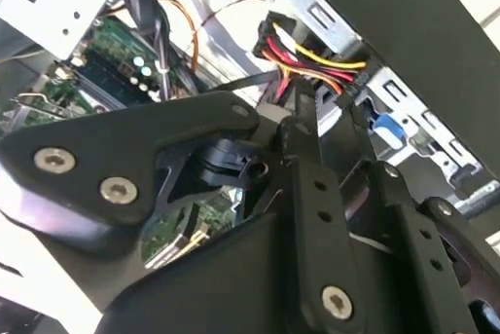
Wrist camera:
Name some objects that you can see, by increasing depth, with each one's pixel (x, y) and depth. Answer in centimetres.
1. green circuit board: [113, 39]; 31.7 cm
2. green circuit board: [62, 98]; 33.9 cm
3. green circuit board: [217, 211]; 41.4 cm

